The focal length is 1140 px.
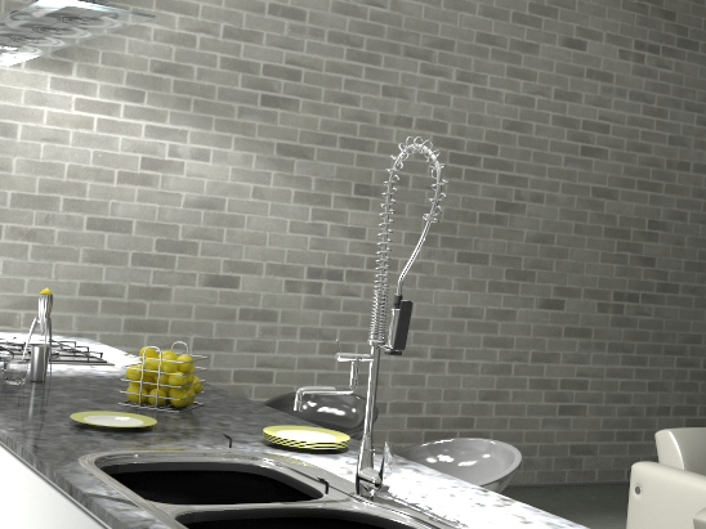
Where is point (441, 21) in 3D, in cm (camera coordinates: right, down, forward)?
(55, -152, 707)

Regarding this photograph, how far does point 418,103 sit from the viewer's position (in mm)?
7021

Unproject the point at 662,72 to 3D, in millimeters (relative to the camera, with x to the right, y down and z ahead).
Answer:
(2184, -1357, 8093)

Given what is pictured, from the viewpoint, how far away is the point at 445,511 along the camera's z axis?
2.31 metres

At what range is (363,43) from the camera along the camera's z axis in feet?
22.3

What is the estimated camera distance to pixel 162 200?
20.3 feet

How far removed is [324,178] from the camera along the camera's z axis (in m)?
6.70

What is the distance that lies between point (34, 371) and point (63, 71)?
9.06ft

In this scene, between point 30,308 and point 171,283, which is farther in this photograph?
point 171,283

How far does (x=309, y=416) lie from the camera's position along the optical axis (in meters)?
4.30

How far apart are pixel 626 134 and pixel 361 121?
7.10 ft

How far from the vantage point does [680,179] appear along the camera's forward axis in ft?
27.1

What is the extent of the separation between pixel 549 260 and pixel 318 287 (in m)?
1.77

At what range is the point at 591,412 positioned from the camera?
7.93 meters

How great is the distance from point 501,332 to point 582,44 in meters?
2.02

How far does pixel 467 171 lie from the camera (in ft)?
23.8

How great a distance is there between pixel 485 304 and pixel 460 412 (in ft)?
2.31

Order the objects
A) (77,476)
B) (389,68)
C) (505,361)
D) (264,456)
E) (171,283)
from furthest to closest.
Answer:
(505,361) > (389,68) > (171,283) > (264,456) > (77,476)

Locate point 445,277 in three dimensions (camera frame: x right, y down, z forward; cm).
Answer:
(58, 8, 721)

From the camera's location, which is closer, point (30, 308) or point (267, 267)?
point (30, 308)

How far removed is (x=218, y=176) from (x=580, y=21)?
288 cm

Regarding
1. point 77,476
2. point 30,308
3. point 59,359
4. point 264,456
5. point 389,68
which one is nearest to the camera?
point 77,476

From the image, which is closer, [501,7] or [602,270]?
[501,7]
